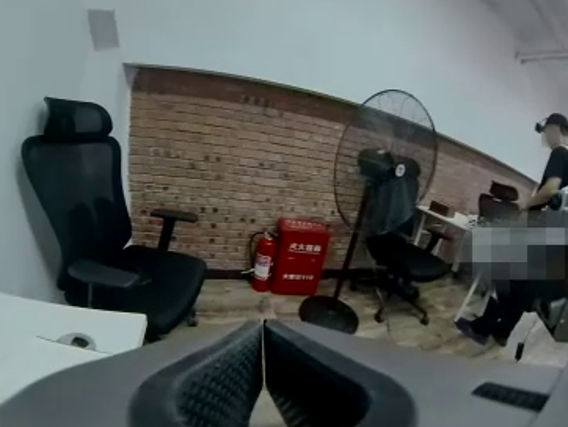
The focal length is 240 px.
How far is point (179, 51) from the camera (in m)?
1.126
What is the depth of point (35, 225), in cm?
73.0
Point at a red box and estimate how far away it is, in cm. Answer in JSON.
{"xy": [305, 240], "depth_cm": 155.5}
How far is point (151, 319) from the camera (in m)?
0.714
